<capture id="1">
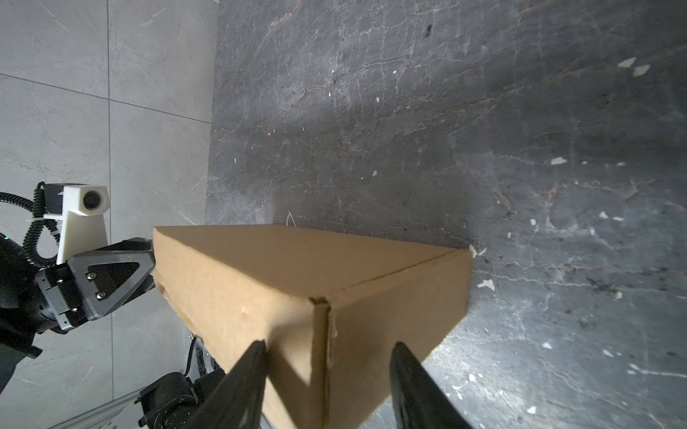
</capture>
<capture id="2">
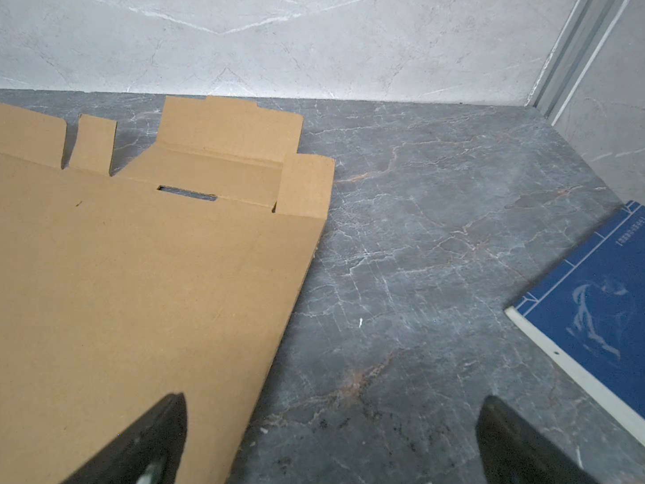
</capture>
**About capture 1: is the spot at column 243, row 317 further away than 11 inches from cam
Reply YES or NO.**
NO

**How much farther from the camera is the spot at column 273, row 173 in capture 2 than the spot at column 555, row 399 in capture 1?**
5.0 inches

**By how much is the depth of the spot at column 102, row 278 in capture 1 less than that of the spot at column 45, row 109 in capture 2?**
3.6 inches

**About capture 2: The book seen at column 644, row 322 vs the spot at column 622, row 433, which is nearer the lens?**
the spot at column 622, row 433

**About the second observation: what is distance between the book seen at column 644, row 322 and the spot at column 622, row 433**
2.8 inches

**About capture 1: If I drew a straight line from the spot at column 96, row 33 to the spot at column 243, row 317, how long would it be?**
25.9 inches

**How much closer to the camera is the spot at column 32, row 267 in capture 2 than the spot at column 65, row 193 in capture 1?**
1.8 inches

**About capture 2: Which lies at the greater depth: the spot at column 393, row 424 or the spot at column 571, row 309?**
the spot at column 571, row 309

